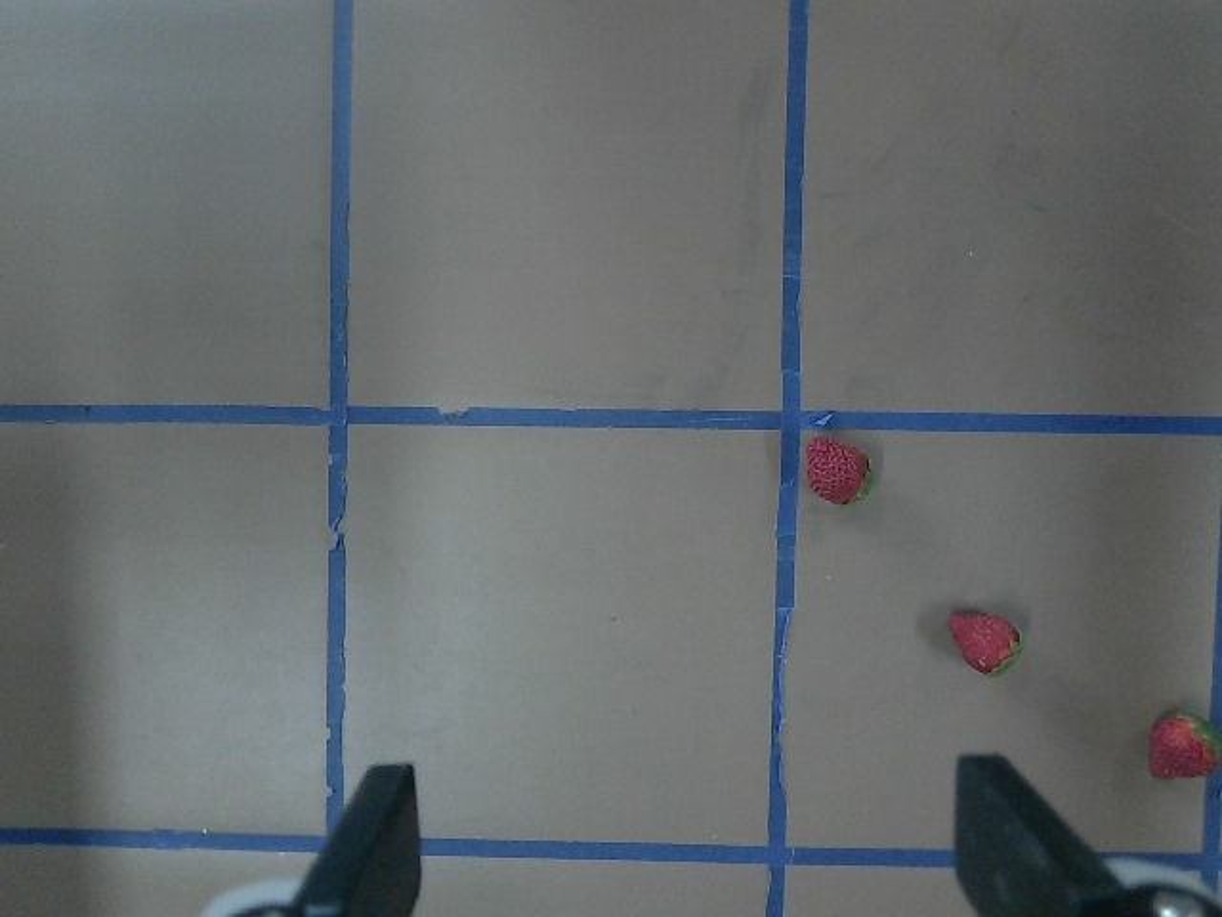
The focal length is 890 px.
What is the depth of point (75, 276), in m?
0.48
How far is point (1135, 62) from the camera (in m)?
0.47
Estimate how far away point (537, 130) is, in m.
0.47
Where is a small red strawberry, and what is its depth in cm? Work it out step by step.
Position in the image: (990, 640)
Edges: (985, 612), (985, 673)
Apparent size = 673 − 612 = 61 px
True size ≈ 3.2 cm
Depth = focal length × true size ÷ apparent size = 890 × 3.2 ÷ 61 = 46.7 cm
